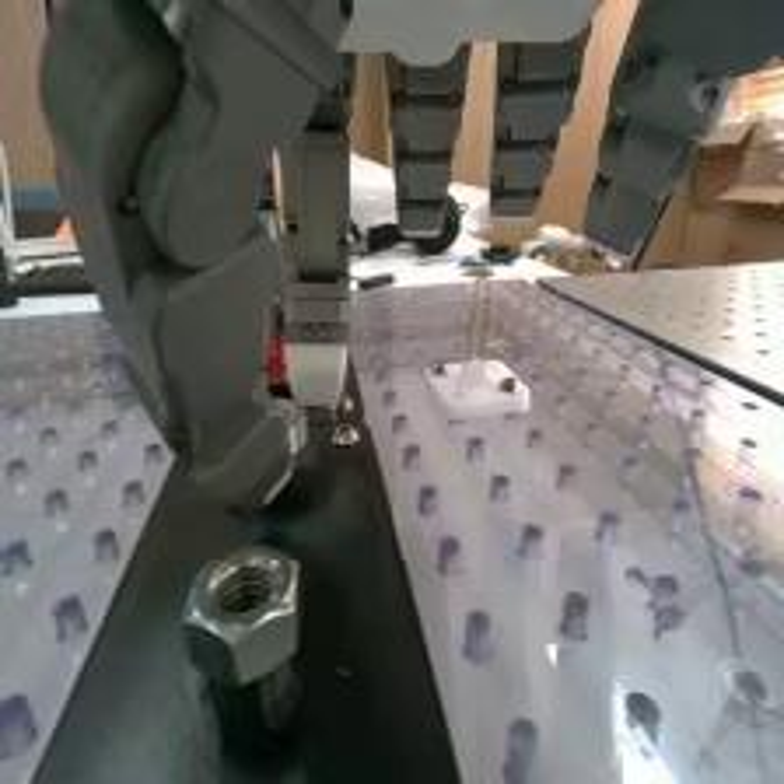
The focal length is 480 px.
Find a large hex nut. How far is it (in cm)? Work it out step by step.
Position in the image: (239, 621)
Opposite edges: (187, 612), (296, 618)
Size in pixels = sqrt((296 - 187)^2 + (618 - 612)^2) = 109 px
True size ≈ 1.8 cm
Depth = focal length * true size / size in pixels = 480 * 1.8 / 109 = 7.9 cm
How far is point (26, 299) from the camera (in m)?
0.768
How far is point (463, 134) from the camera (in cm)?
240.4
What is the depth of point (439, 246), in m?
0.990
